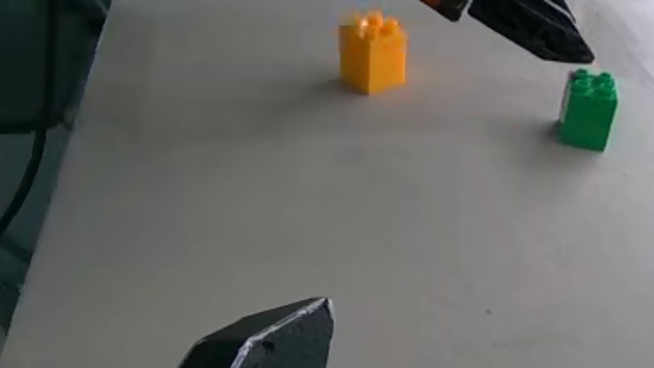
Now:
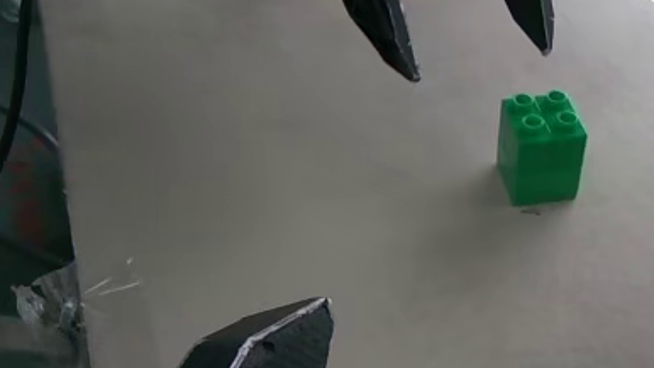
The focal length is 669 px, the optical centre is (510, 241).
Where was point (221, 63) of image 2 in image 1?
[237, 174]
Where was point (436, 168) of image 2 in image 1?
[411, 333]
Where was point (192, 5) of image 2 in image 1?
[232, 109]
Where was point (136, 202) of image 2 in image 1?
[98, 310]
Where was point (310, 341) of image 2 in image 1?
on the gripper
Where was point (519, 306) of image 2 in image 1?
out of view
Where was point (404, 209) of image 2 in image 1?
out of view
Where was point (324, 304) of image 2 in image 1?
on the gripper
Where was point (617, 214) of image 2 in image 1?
out of view
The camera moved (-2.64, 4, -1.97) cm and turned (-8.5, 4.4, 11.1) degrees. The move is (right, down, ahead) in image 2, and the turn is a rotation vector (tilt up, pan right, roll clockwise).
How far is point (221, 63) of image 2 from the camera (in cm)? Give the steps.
In image 1: (237, 174)
Lens distortion: small
Corrected for the turn = (237, 174) rotated by (8.5, -4.4, -11.1) degrees = (150, 131)
Disparity in x = 150 - 221 = -71 px
Pixels from centre = 150 - 510 = -360 px
Depth = (focal length * move right - pixels from centre * move ahead) / disparity = (669 * (-2.64) - (-360) * (-1.97)) / (-71) = (-1766.16 - 709.2) / (-71) = -2475.36 / (-71) = 34.9 cm
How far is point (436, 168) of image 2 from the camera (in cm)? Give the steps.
In image 1: (411, 333)
Lens distortion: small
Corrected for the turn = (411, 333) rotated by (8.5, -4.4, -11.1) degrees = (370, 257)
Disparity in y = 257 - 168 = 89 px
Pixels from centre = 257 - 241 = 16 px
Depth = (focal length * move down - pixels from centre * move ahead) / disparity = (669 * 4 - 16 * (-1.97)) / 89 = (2676 - (-31.52)) / 89 = 2707.52 / 89 = 30.4 cm
